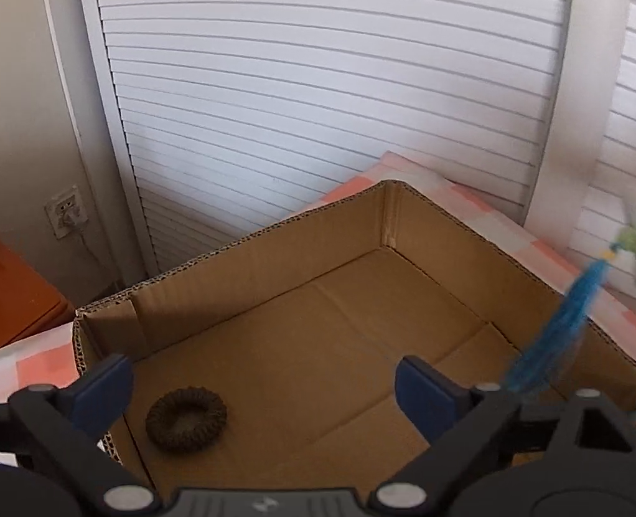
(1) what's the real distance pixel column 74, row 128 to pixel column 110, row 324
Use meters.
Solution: 0.677 metres
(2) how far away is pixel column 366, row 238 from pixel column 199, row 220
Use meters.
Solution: 0.538 metres
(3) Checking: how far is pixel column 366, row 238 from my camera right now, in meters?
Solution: 0.366 metres
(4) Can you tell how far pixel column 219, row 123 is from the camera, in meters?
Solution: 0.659 metres
